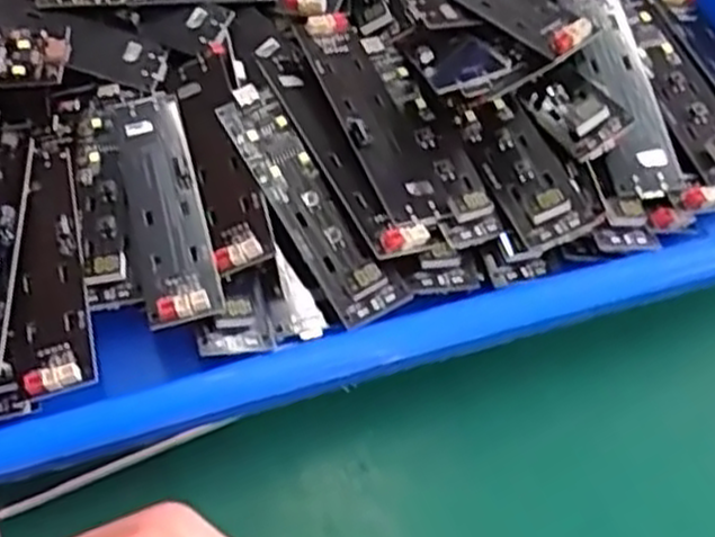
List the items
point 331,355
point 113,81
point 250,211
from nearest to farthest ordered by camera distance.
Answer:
1. point 331,355
2. point 250,211
3. point 113,81

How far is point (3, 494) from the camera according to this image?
0.885ft

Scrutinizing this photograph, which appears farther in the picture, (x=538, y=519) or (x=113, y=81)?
(x=113, y=81)

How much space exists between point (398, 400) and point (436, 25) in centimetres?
13.9

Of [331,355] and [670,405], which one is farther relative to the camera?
[670,405]

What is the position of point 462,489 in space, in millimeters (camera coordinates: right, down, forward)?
(33, 69, 272)

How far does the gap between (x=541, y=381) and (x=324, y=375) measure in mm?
76

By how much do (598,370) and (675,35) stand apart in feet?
0.443

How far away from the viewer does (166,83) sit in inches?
12.19

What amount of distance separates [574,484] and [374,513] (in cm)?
6.5

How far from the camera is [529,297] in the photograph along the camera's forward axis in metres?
0.261

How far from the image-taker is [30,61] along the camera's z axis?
0.289 m

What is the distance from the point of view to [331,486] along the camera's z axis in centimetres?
27.0

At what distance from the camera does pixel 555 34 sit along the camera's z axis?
11.70 inches

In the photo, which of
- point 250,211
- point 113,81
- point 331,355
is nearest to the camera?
point 331,355

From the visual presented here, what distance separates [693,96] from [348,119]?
0.126m

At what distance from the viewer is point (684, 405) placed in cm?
28.8

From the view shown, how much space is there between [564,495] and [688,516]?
1.58 inches

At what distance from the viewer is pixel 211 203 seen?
284 millimetres

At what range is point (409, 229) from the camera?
0.264 meters

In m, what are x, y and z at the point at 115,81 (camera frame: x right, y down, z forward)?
(-0.090, -0.070, 0.309)

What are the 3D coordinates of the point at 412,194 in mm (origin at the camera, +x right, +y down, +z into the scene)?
(18, -25, 277)

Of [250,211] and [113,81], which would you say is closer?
[250,211]
